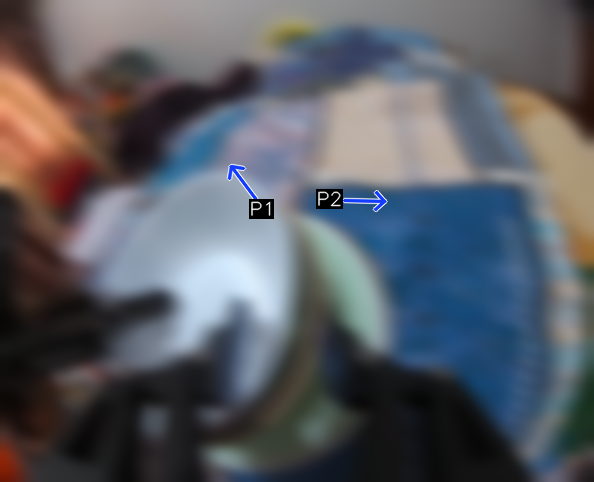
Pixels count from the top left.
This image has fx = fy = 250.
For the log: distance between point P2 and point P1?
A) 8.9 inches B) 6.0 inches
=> A
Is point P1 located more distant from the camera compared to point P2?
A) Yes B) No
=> A
